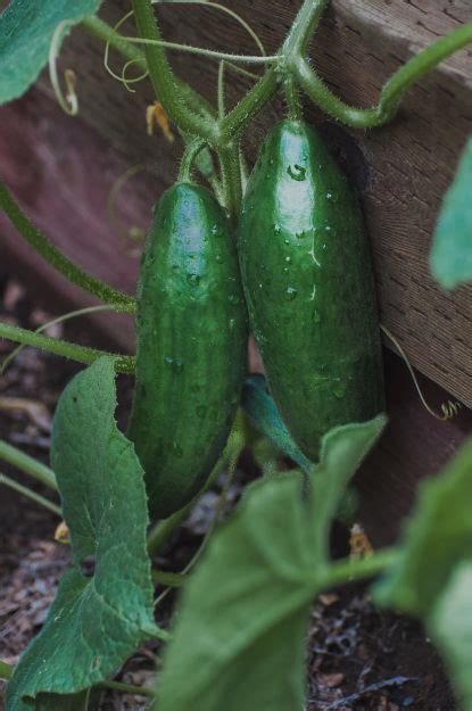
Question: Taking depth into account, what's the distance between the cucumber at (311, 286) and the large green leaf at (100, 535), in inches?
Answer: 5.0

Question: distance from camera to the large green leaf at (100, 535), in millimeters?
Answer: 628

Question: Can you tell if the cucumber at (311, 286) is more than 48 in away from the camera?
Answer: Nope.

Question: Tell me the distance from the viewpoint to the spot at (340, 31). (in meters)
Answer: 0.617

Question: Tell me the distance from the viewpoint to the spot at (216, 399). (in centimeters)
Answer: 66.0

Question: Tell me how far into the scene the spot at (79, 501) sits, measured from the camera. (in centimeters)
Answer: 66.2

